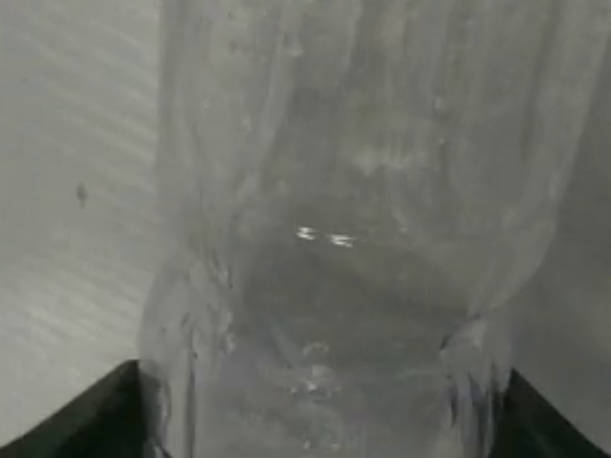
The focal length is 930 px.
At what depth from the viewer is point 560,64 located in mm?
160

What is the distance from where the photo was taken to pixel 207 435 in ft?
0.540

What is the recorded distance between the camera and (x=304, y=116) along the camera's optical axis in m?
0.160

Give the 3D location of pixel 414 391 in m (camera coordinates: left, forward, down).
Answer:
(-0.019, 0.163, 0.029)

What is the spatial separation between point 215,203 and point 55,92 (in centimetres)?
3.6

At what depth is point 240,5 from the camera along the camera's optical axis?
15.9cm

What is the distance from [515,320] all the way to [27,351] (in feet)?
0.313

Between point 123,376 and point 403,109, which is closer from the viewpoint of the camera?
point 123,376

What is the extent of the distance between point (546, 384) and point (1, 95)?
0.380 feet

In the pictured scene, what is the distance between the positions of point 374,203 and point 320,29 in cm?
3.1

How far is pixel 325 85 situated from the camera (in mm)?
158

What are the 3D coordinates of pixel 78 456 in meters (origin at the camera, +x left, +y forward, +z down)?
(0.026, 0.106, 0.026)

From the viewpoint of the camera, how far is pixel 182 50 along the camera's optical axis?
16.7cm

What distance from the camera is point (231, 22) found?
16.1cm

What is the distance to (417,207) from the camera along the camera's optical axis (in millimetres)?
162

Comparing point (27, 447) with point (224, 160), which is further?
point (224, 160)

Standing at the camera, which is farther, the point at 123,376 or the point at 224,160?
the point at 224,160

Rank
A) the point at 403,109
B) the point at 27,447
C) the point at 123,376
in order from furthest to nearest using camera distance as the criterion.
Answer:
the point at 403,109 → the point at 123,376 → the point at 27,447

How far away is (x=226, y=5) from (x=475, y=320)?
72mm

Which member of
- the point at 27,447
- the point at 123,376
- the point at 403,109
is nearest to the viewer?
the point at 27,447

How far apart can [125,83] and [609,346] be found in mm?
103

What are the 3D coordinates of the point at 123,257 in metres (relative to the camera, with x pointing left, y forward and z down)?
(0.034, 0.177, 0.005)

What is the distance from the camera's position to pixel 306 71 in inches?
6.23
